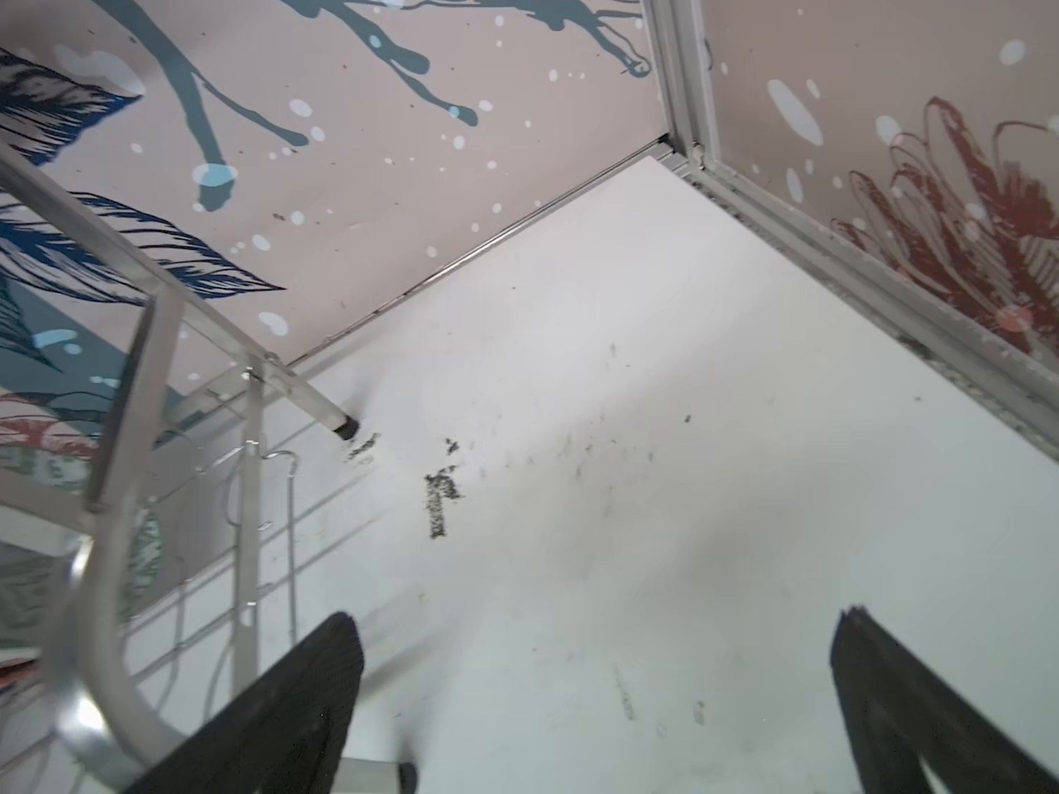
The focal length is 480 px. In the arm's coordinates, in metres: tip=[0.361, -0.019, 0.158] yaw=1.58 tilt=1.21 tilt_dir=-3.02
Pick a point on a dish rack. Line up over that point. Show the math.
Dish rack: pixel (85, 694)
Going straight down, the gripper lands at: (697, 730)
Error right in the image ≈ -0.148 m
Error up in the image ≈ -0.001 m
Image right, in the arm's axes = (cos(yaw), sin(yaw)) = (cos(1.58), sin(1.58)) = (-0.009, 1.000)
Image up, in the arm's axes = (-sin(yaw), cos(yaw)) = (-1.000, -0.009)
Move = error right · image right + error up · image up = -0.148 · (-0.009, 1.000) + (-0.001) · (-1.000, -0.009) = (0.002, -0.148) m
New position = tip + move = (0.361, -0.019) + (0.002, -0.148) = (0.363, -0.167) m
Distance to move = √(0.002² + (-0.148)²) = 0.148 m
Already lined up (within 0.02 m)? 0.148 ≥ 0.02, so no
